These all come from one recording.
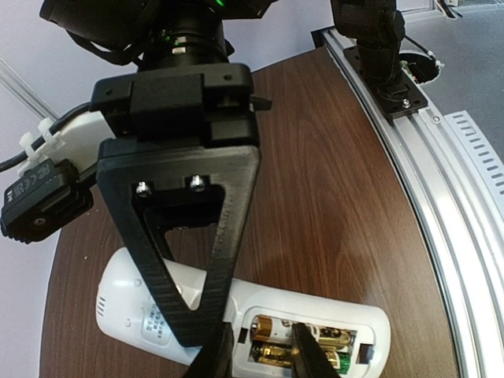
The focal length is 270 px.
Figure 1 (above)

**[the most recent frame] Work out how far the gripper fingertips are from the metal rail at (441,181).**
0.266 m

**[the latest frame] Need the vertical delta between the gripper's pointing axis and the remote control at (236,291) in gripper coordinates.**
up by 0.009 m

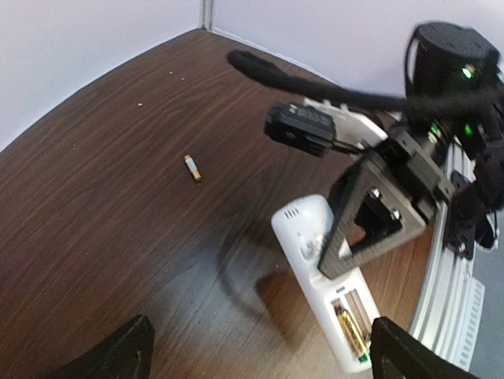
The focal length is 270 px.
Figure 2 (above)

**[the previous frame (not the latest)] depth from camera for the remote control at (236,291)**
0.103 m

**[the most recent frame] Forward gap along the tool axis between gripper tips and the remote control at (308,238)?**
0.087 m

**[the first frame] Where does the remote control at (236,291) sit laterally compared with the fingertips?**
left by 0.010 m

